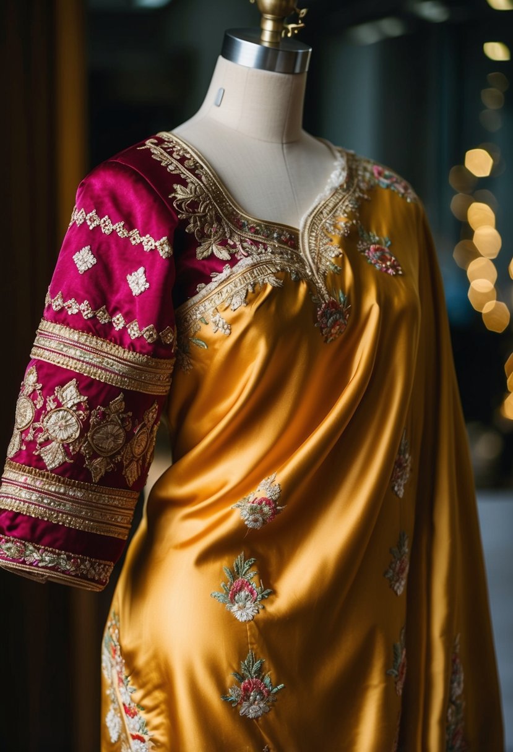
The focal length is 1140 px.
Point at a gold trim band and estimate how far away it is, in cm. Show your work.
Pixel: (101, 359)
Opposite edges: (36, 337), (170, 382)
Span in the image = √((170 - 36)² + (382 - 337)²) = 141 px
True span ≈ 14.8 cm
Distance from the camera = focal length × true span / span in the image = 1140 × 14.8 / 141 = 119.7 cm
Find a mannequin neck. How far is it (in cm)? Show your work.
Pixel: (257, 102)
Opposite edges: (208, 89), (302, 114)
Span in the image = √((302 - 208)² + (114 - 89)²) = 97 px
True span ≈ 11.3 cm
Distance from the camera = focal length × true span / span in the image = 1140 × 11.3 / 97 = 132.8 cm
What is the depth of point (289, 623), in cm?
124.3
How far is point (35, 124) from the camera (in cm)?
155.9
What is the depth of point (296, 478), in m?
1.25
